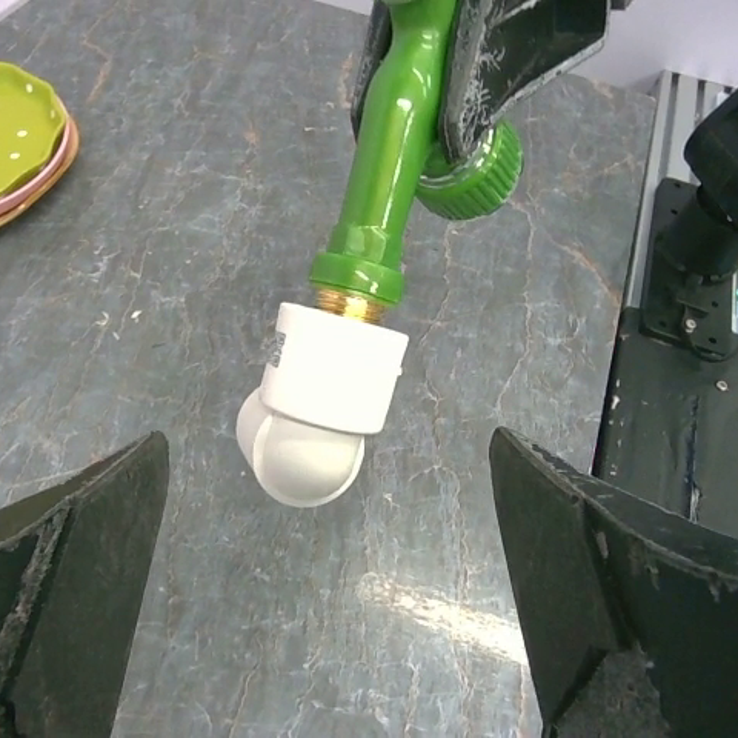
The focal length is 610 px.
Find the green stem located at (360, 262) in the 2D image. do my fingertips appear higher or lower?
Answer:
lower
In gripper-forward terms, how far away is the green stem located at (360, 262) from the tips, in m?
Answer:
0.043
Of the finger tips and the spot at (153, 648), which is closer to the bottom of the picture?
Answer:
the spot at (153, 648)
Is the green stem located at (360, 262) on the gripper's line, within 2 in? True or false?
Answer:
true
